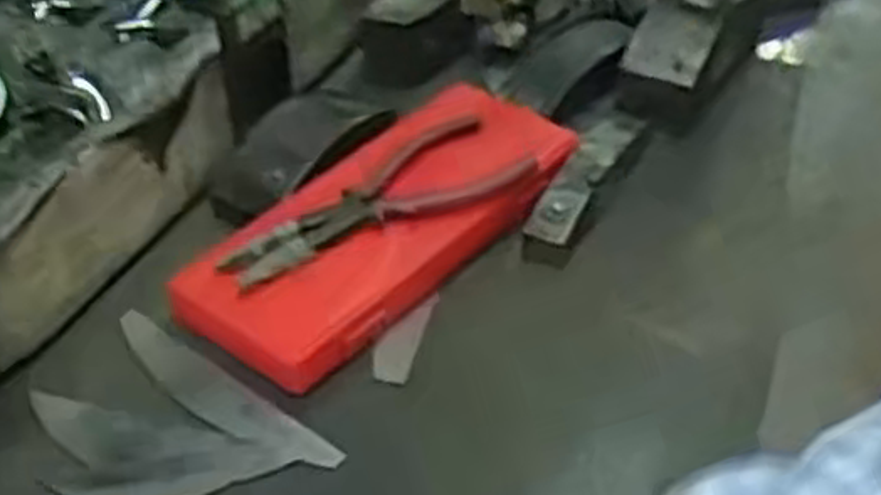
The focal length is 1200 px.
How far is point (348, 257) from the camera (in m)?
0.668
